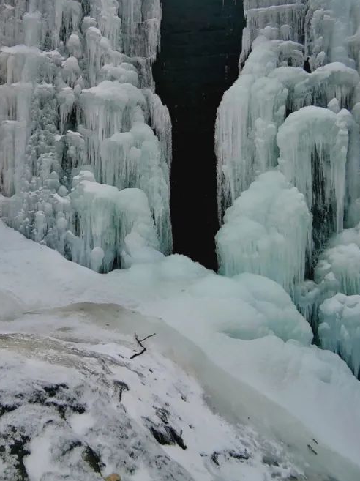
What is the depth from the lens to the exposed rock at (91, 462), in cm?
286.1
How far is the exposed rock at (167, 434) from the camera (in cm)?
344.5
